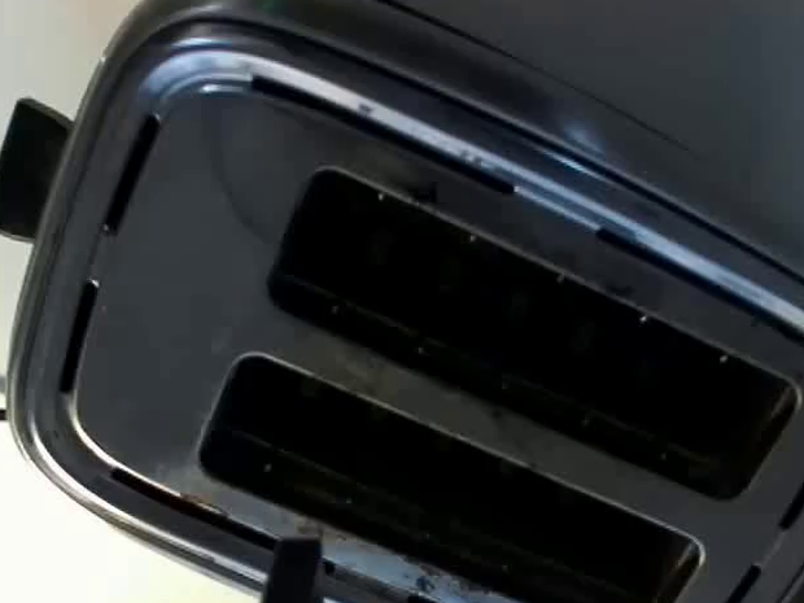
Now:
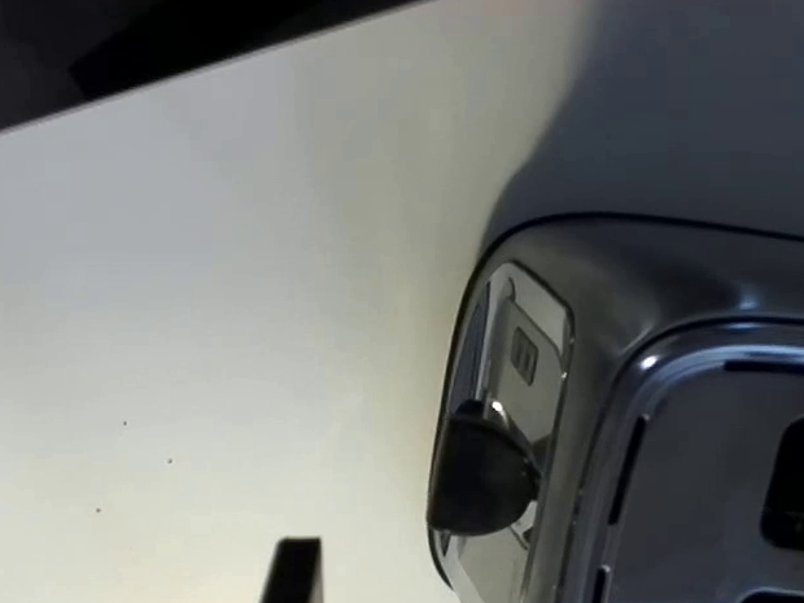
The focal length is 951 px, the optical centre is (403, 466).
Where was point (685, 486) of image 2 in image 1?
[191, 214]
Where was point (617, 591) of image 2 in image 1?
[105, 314]
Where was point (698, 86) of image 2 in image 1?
out of view
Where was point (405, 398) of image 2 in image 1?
hidden
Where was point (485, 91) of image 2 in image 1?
out of view
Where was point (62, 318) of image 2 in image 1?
out of view
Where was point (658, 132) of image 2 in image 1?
out of view
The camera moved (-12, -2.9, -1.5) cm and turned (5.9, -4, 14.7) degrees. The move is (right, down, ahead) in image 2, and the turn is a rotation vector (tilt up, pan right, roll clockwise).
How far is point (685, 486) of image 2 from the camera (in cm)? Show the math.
Same point in image 1: (191, 214)
Lens distortion: small
Corrected for the turn = (191, 214) rotated by (-5.9, 4, -14.7) degrees = (220, 369)
Shift in x = 220 − 685 = -465 px
Pixels from centre = 220 − 403 = -183 px
Depth = (focal length × move right − pixels from centre × move ahead) ÷ shift = (951 × (-12) − (-183) × (-1.5)) ÷ (-465) = (-11412 − 274.5) ÷ (-465) = -11686.5 ÷ (-465) = 25.1 cm
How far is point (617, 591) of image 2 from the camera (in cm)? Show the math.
Same point in image 1: (105, 314)
Lens distortion: small
Corrected for the turn = (105, 314) rotated by (-5.9, 4, -14.7) degrees = (162, 484)
Shift in x = 162 − 617 = -455 px
Pixels from centre = 162 − 403 = -241 px
Depth = (focal length × move right − pixels from centre × move ahead) ÷ shift = (951 × (-12) − (-241) × (-1.5)) ÷ (-455) = (-11412 − 361.5) ÷ (-455) = -11773.5 ÷ (-455) = 25.9 cm
